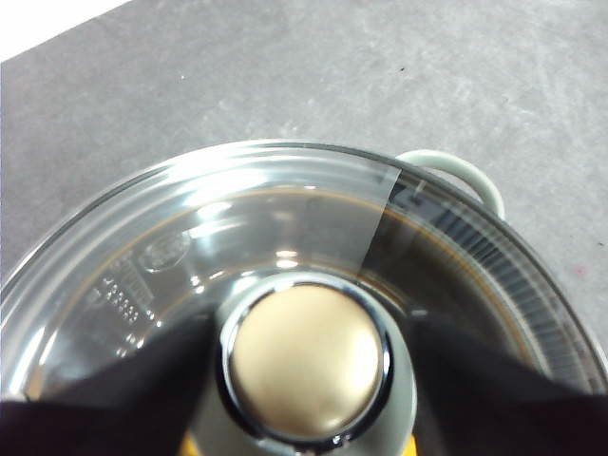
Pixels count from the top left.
offset to the knob at (309, 361), gripper frame: Left by 0 centimeters, then down by 0 centimeters, then back by 2 centimeters.
